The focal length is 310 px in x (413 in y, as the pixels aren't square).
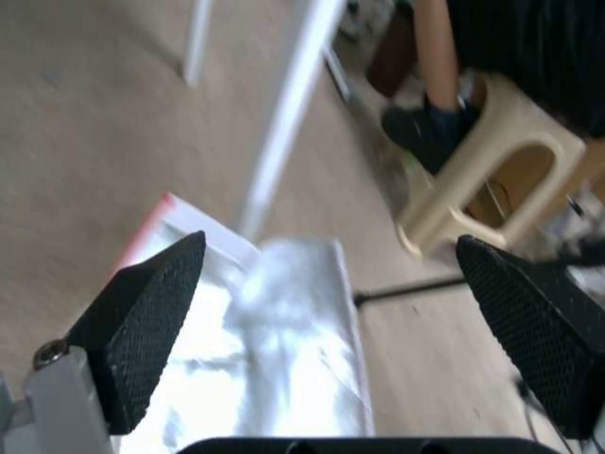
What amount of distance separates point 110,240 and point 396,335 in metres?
0.631

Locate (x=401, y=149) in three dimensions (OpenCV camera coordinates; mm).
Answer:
(333, -204, 1020)

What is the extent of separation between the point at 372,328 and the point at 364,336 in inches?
1.13

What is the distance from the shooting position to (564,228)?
44.88 inches

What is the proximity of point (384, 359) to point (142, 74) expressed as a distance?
2.672 feet

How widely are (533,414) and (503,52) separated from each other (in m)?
0.738

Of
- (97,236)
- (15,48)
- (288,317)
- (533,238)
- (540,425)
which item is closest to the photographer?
(288,317)

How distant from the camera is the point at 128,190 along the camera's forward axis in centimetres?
61.3

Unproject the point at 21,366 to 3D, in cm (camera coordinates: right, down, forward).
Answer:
(-38.1, 13.8, 41.1)

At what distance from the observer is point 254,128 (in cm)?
89.9

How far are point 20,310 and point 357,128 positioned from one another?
1032mm

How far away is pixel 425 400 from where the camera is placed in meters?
0.682

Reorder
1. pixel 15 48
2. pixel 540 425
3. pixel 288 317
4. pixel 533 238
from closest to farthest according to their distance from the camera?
1. pixel 288 317
2. pixel 15 48
3. pixel 540 425
4. pixel 533 238

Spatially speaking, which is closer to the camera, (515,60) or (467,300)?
(515,60)

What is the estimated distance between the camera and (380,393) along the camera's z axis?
0.635 metres

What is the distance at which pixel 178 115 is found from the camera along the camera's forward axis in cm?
78.5

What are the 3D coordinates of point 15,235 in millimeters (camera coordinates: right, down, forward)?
(-460, 6, 483)

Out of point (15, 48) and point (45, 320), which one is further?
point (15, 48)

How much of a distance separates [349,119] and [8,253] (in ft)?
3.329

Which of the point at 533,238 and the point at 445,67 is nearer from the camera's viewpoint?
the point at 445,67

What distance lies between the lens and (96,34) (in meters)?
0.799

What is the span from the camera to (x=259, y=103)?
971mm

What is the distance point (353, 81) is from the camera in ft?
4.556
